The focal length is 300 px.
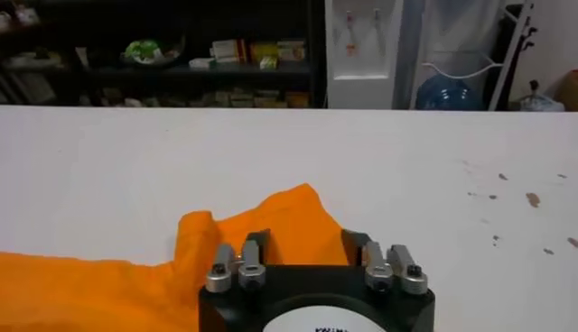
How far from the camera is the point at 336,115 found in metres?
0.378

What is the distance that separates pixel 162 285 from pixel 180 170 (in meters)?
0.141

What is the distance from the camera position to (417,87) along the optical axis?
4.635ft

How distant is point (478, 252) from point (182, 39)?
6.264ft

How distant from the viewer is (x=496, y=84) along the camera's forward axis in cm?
124.6

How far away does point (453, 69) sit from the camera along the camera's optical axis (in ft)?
5.009

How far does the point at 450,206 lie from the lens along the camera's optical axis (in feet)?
0.794

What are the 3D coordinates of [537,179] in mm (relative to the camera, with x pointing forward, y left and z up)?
(255, -213, -11)

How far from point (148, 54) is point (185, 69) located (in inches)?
8.13

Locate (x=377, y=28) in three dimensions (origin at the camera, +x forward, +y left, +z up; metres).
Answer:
(1.192, -0.343, 0.563)

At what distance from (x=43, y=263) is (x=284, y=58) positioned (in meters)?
1.497

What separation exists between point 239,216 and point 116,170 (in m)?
0.180

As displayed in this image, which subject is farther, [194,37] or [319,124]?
[194,37]

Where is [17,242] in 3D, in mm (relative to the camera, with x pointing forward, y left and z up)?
(260, 243, -66)

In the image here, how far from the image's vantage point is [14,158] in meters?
0.378

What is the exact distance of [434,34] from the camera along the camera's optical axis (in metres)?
1.467

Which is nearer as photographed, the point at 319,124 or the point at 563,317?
the point at 563,317

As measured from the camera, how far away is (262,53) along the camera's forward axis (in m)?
1.605

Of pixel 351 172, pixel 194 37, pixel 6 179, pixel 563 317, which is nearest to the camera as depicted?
pixel 563 317

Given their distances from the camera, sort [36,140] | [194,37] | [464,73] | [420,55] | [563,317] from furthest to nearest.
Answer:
[194,37], [464,73], [420,55], [36,140], [563,317]

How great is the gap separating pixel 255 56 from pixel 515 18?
3.909ft

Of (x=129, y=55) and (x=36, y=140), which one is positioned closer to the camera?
(x=36, y=140)

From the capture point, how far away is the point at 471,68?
4.936ft
